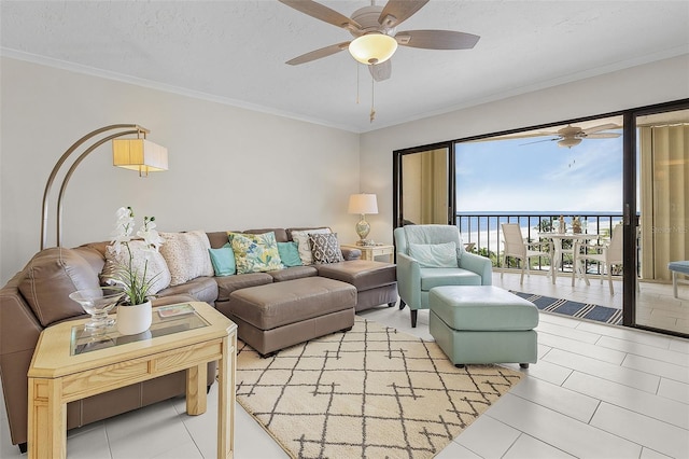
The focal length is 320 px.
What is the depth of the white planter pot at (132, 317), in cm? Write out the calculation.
Edge pixels: (115, 317), (152, 317)
Actual size: about 15.3 cm
Apparent size = 152 - 115 = 37 px
Depth = focal length * actual size / apparent size = 320 * 15.3 / 37 = 132.3 cm
